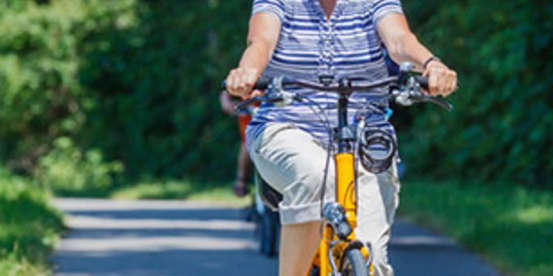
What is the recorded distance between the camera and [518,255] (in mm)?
23123

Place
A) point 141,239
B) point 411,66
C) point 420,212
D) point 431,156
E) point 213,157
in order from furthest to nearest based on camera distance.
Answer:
point 213,157
point 431,156
point 420,212
point 141,239
point 411,66

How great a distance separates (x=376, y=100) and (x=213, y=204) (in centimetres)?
2901

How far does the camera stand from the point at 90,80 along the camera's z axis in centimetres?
6200

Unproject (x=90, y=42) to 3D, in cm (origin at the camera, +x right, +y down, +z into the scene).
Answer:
(-356, -182, 6257)

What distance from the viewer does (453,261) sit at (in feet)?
79.2

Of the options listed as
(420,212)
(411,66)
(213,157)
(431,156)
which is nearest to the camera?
(411,66)

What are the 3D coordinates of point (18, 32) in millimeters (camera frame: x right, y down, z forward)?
(-4909, -2005, 62097)

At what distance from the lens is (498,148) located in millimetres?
40464

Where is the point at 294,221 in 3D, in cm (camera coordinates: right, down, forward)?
(6, 27, 1046)

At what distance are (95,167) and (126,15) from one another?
9.89 feet

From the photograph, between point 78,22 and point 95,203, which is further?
point 78,22

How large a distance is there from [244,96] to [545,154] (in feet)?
87.9

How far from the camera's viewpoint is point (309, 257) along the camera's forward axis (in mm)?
10645

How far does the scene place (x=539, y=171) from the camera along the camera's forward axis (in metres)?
39.4

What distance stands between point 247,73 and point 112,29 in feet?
173

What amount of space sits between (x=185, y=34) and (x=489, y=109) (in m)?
17.8

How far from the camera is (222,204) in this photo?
3888 centimetres

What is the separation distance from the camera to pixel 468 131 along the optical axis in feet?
135

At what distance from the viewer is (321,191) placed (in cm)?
1031

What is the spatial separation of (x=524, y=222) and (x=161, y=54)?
32.1m

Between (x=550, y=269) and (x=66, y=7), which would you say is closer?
(x=550, y=269)

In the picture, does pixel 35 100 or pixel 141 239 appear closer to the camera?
pixel 141 239
